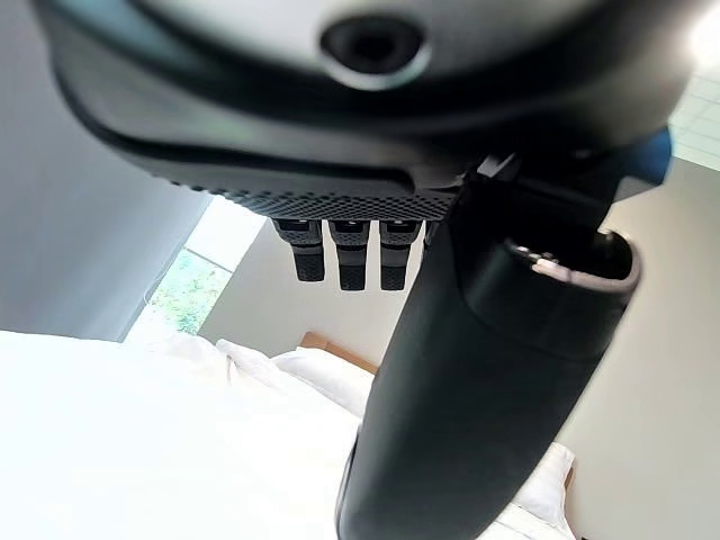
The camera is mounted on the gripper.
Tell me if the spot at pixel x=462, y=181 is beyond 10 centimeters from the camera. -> No.
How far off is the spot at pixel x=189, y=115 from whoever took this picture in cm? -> The photo places the spot at pixel x=189, y=115 at a depth of 5.4 centimeters.
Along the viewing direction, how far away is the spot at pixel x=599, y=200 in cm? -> In camera coordinates, the spot at pixel x=599, y=200 has a depth of 6.3 centimeters.
